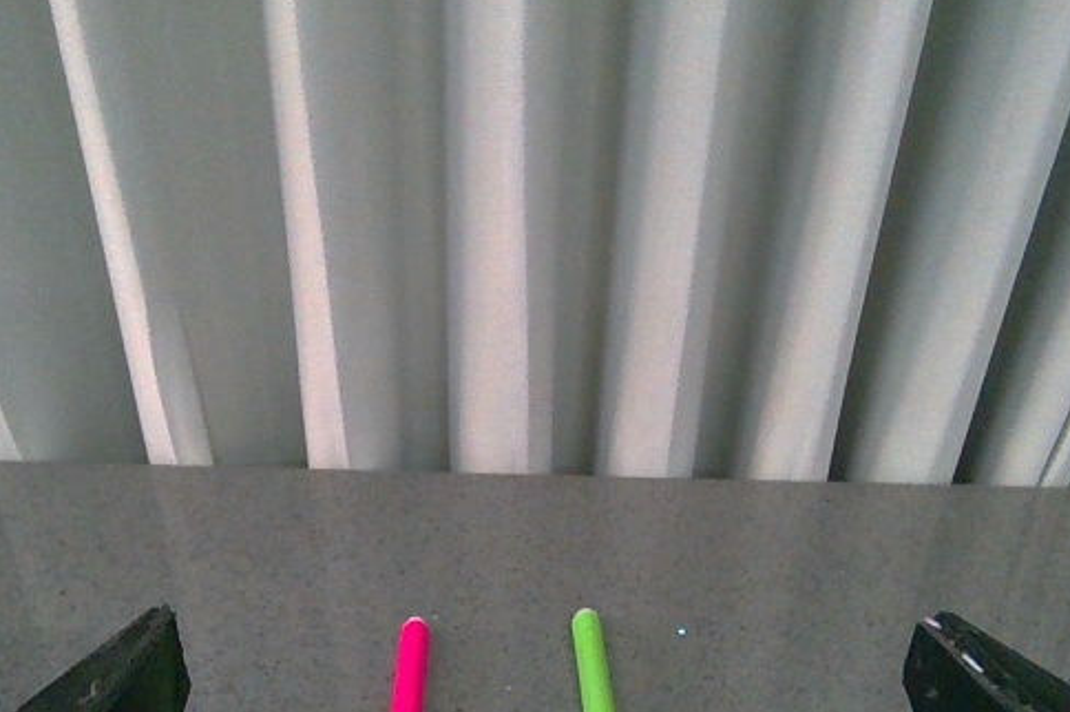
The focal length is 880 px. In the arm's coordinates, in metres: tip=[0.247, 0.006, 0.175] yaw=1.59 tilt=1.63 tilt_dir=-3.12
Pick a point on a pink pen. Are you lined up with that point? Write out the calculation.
Pink pen: pixel (410, 671)
Where the gripper would land if lowered vertically: below the picture
Error right in the picture ≈ -0.043 m
Error up in the picture ≈ 0.277 m
Picture right, in the arm's axes = (cos(yaw), sin(yaw)) = (cos(1.59), sin(1.59)) = (-0.019, 1.000)
Picture up, in the arm's axes = (-sin(yaw), cos(yaw)) = (-1.000, -0.019)
Move = error right × picture right + error up × picture up = -0.043 × (-0.019, 1.000) + 0.277 × (-1.000, -0.019) = (-0.276, -0.048) m
New position = tip + move = (0.247, 0.006) + (-0.276, -0.048) = (-0.029, -0.042) m
Length of the move = √((-0.276)² + (-0.048)²) = 0.280 m
Lined up (within 0.02 m)? 0.280 ≥ 0.02, so no
